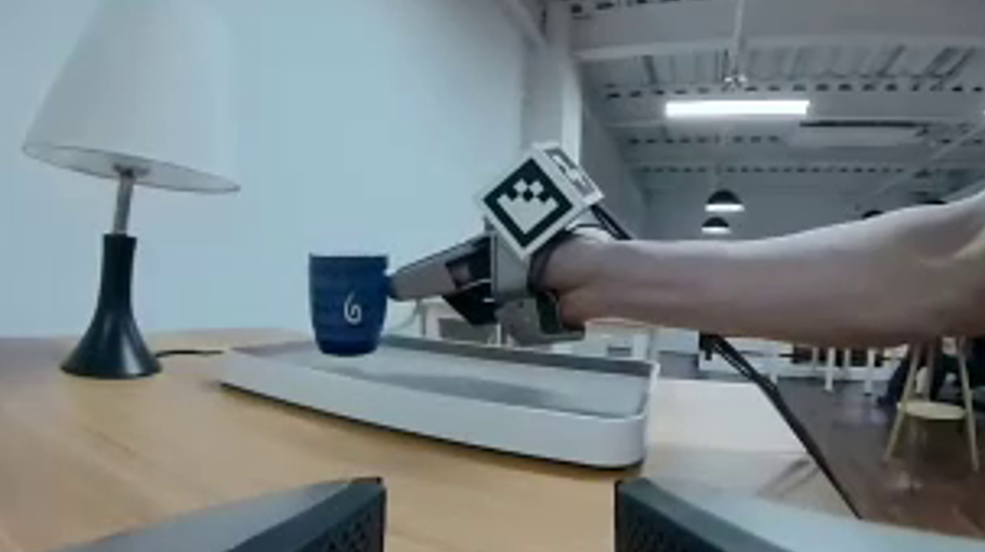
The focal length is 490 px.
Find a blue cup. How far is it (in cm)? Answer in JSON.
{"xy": [352, 303], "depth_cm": 42.6}
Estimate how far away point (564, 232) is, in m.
0.389
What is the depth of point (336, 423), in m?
0.352
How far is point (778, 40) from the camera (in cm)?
290.3
